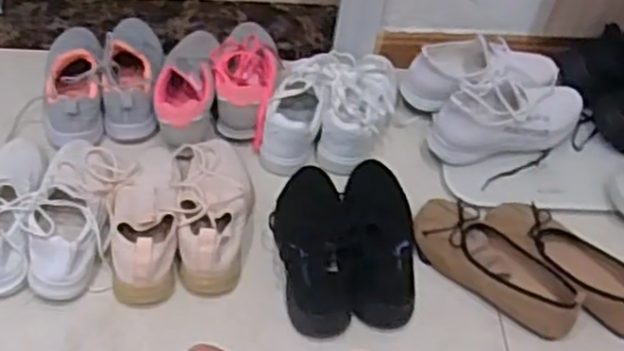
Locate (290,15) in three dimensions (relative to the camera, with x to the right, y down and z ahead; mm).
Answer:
(-38, -281, 1297)

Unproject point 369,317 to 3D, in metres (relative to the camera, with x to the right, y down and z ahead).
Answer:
(0.070, 0.174, 0.925)

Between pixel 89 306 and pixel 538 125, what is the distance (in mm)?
673

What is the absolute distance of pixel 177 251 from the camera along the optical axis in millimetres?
945

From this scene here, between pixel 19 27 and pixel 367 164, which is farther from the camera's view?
pixel 19 27

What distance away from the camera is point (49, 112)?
1058 mm

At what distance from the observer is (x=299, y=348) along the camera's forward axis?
3.057ft

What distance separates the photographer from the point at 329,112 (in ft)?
3.547

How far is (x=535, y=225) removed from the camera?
1.025 m

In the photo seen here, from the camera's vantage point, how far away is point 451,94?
107.8 cm

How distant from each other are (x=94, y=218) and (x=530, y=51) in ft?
2.357

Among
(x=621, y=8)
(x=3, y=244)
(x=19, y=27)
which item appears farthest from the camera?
(x=19, y=27)

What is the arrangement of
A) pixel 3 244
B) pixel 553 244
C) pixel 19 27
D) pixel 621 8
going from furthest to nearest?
pixel 19 27 > pixel 621 8 > pixel 553 244 > pixel 3 244

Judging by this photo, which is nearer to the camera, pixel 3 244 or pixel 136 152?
pixel 3 244

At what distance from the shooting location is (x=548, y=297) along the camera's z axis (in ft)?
3.084

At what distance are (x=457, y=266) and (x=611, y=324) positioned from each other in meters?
0.195

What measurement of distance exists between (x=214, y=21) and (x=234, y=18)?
0.035 metres

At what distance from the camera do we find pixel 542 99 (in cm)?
112.3

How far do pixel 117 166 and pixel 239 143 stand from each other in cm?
18.2

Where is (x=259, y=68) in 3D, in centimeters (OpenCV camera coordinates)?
(-8.2, -16.6, 114.2)

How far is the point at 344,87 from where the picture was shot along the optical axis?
1.106 meters

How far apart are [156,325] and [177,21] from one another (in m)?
0.582

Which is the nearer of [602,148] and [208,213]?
[208,213]
